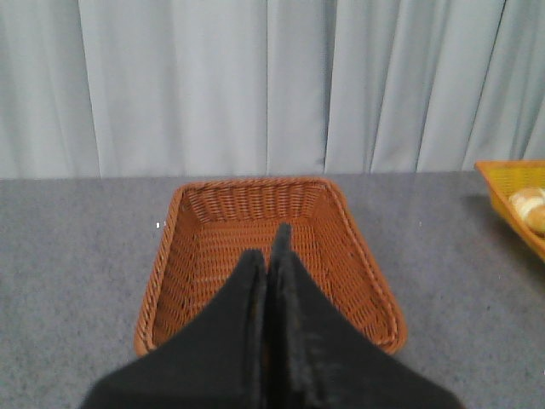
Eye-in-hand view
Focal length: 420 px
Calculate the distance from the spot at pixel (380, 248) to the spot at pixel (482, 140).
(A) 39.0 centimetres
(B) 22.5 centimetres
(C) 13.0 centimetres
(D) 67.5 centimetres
A

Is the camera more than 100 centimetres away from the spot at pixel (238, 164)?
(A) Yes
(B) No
B

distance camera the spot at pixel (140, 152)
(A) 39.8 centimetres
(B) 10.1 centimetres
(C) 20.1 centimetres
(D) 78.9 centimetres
D

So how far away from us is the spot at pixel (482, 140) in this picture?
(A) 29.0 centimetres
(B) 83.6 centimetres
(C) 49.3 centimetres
B

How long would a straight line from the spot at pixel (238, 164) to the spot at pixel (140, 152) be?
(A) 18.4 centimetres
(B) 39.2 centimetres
A

